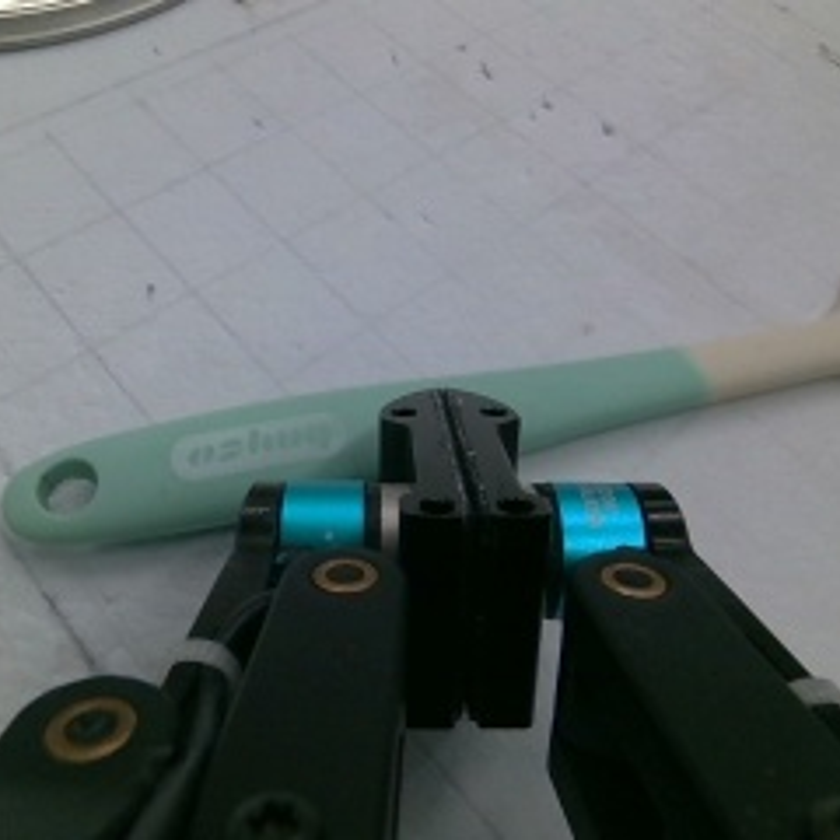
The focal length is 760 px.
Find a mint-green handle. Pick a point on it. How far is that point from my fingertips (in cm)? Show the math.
Where the fingertips would meet: pixel (432, 470), depth ≈ 11.4 cm
Mint-green handle: pixel (173, 470), depth ≈ 10.6 cm
Forward = object depth - fingertip depth = 10.6 - 11.4 = -0.8 cm
Right of the fingertips ≈ -3.7 cm
Down from the fingertips ≈ 0.0 cm
Distance = √(forward² + right² + down²) = √((-0.8)² + (-3.7)² + 0.0²) = 3.8 cm
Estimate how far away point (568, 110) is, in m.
0.167
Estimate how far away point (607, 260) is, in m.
0.144
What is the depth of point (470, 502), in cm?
7.9
